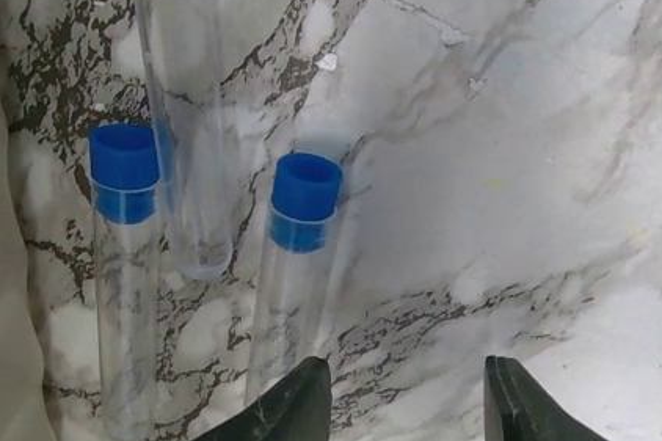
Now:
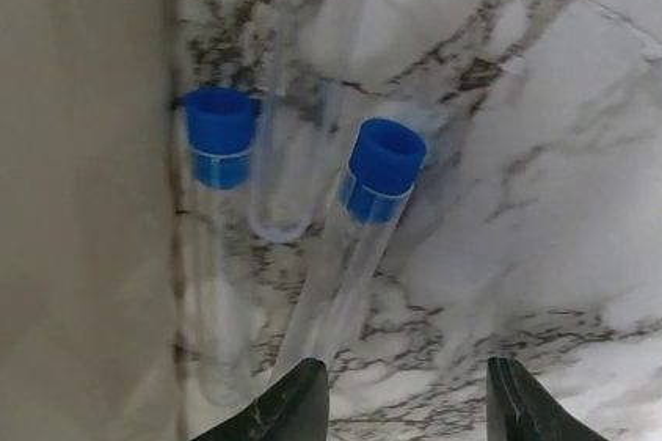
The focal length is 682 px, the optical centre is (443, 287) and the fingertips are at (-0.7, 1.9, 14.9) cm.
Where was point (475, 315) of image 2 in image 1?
[334, 309]
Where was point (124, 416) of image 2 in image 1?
out of view
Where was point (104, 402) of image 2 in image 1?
out of view
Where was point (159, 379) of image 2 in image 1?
[29, 422]
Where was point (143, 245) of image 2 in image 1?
out of view
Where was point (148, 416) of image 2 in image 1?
out of view
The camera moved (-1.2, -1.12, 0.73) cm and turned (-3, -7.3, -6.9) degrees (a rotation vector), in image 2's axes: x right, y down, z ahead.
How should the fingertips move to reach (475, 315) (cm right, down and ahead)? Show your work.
Same point in image 1: (334, 309)
Lens distortion: small
Corrected for the turn = (334, 309) rotated by (3, 7.3, 6.9) degrees = (422, 265)
Parallax in x = 422 − 475 = -53 px
Pixels from centre = 422 − 443 = -21 px
Depth = (focal length × move right − pixels from centre × move ahead) ÷ parallax = (682 × (-1.2) − (-21) × 0.73) ÷ (-53) = (-818.4 − (-15.33)) ÷ (-53) = -803.07 ÷ (-53) = 15.2 cm
Right of the camera = (x − centre x) × depth ÷ focal length = (475 − 443) × 15.2 ÷ 682 = 0.7 cm
Down from the camera = (y − centre y) × depth ÷ focal length = (315 − 287) × 15.2 ÷ 682 = 0.6 cm
From the fingertips = (right, down, depth) − fingertips = (0.7, 0.6, 15.2) − (-0.7, 1.9, 14.9) = (1.4, -1.3, 0.3) cm
Between the fingers? maybe
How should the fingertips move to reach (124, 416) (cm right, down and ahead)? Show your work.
Same point in image 1: out of view, so can't triangulate
Depth ≈ 17.3 cm
Right of the camera = (x − centre x) × depth ÷ focal length = (124 − 443) × 17.3 ÷ 682 = -8.1 cm
Down from the camera = (y − centre y) × depth ÷ focal length = (416 − 287) × 17.3 ÷ 682 = 3.3 cm
From the fingertips = (right, down, depth) − fingertips = (-8.1, 3.3, 17.3) − (-0.7, 1.9, 14.9) = (-7.4, 1.4, 2.4) cm
Between the fingers? no
